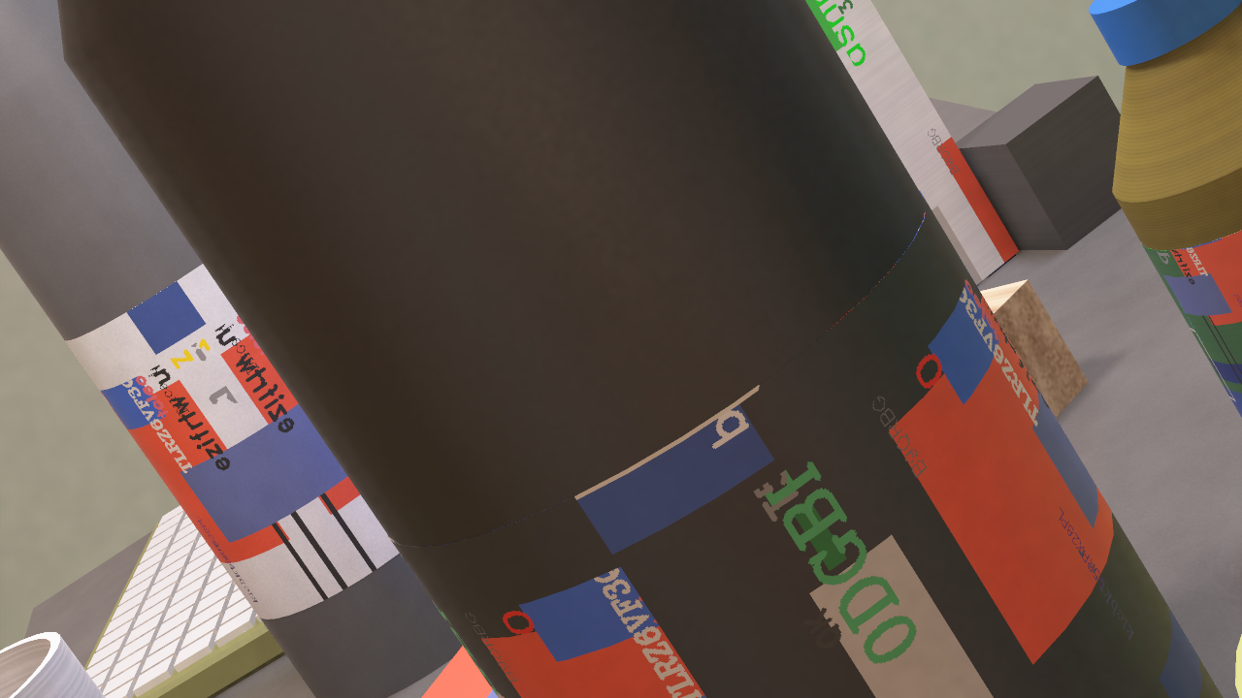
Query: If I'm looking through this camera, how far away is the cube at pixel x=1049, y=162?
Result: 815 millimeters
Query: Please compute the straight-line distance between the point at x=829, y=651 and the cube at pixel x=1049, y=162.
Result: 535 millimeters
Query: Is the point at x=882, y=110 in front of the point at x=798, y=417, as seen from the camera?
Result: No
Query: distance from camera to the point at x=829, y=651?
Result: 303 millimeters
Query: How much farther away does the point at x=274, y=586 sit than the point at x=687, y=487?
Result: 505 millimeters
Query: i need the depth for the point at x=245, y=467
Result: 785 millimeters
